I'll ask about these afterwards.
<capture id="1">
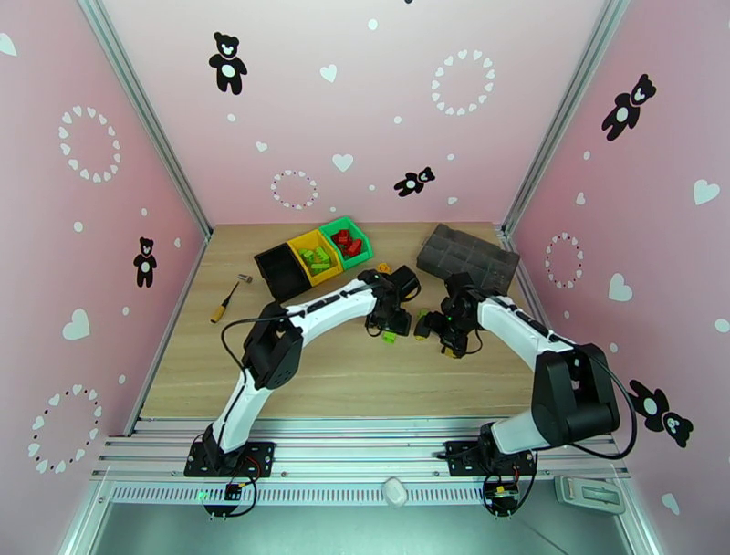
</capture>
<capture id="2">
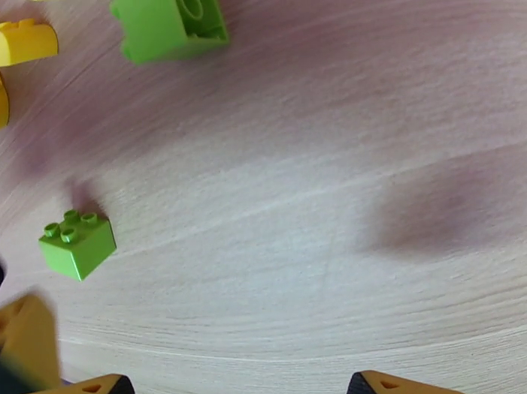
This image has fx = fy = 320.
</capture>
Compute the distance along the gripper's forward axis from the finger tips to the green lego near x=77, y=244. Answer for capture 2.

About 6.5 centimetres.

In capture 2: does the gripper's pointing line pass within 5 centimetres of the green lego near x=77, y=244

No.

